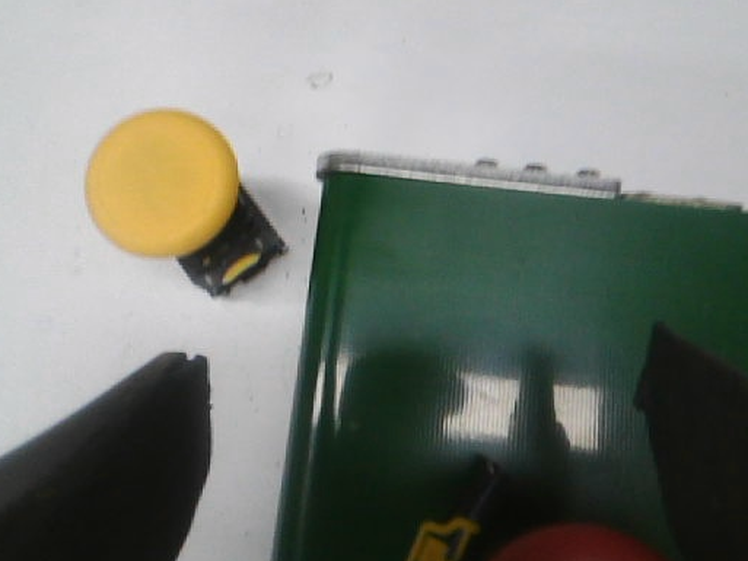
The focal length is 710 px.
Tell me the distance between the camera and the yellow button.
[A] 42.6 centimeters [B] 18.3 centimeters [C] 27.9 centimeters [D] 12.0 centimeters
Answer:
B
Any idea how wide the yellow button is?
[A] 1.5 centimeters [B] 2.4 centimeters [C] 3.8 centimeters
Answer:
C
